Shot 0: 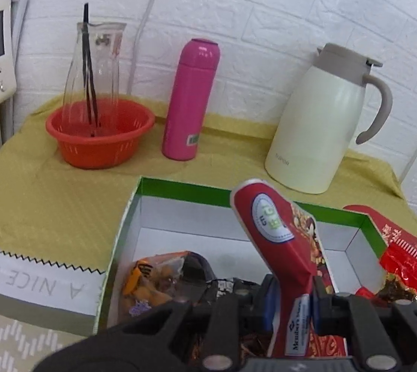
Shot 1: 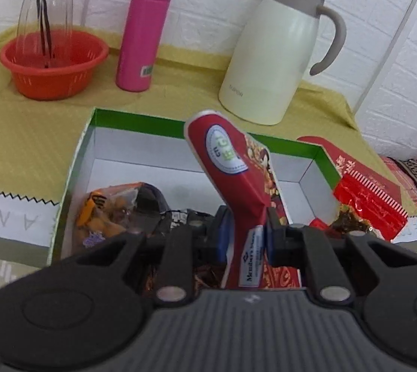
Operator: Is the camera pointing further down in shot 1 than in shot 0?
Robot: yes
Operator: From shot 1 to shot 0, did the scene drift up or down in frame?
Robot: down
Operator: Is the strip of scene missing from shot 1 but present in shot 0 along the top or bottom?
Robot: top
